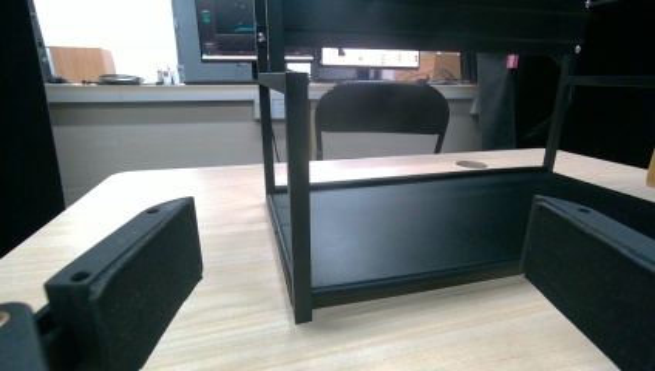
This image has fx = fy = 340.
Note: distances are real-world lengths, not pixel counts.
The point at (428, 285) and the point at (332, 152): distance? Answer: 55.5 inches
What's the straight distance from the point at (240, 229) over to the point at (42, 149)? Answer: 44.9 inches
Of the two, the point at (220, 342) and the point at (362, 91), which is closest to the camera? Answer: The point at (220, 342)
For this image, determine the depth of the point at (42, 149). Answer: 42.1 inches
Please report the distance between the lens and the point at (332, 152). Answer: 63.2 inches
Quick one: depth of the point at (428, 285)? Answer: 8.4 inches
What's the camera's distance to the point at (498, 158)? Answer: 22.7 inches
